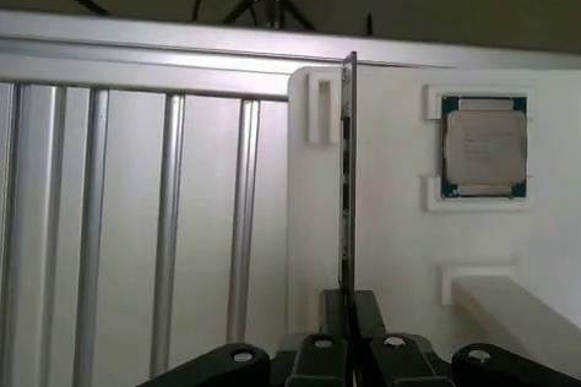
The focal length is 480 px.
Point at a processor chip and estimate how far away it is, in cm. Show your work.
Position in the image: (483, 145)
Edge pixels: (484, 96), (484, 197)
Size in pixels = 197 - 96 = 101 px
Physical size: about 5.2 cm
Distance = focal length * physical size / size in pixels = 480 * 5.2 / 101 = 24.7 cm
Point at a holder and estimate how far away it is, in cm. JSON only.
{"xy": [559, 191], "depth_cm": 25.7}
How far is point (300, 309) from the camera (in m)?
0.251
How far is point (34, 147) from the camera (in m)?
0.250
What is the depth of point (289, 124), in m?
0.251
